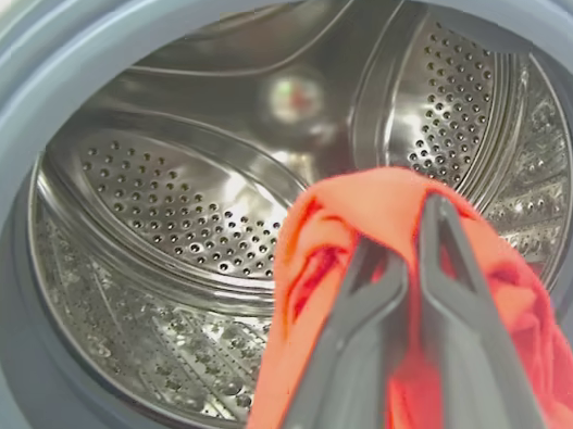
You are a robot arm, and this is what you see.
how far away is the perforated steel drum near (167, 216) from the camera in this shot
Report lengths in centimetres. 67.5 centimetres
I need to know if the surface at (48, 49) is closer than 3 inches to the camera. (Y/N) N
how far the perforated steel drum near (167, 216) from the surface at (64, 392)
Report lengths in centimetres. 37.8 centimetres
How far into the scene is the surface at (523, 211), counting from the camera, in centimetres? 56.1 centimetres
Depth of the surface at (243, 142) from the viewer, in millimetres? 624 millimetres
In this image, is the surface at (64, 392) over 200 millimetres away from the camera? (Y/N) Y
